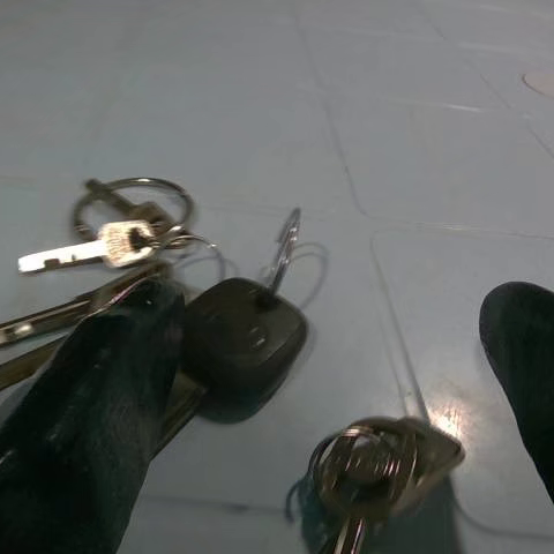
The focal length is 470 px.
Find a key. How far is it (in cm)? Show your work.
Position in the image: (376, 468)
Edges: (338, 433), (401, 512)
Size in the image = sqrt((401 - 338)^2 + (512 - 433)^2) = 101 px
Actual size ≈ 2.1 cm
Distance from the camera = focal length * actual size / size in the image = 470 * 2.1 / 101 = 9.8 cm
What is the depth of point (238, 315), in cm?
12.0
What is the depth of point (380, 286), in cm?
14.5
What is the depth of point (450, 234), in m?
0.17
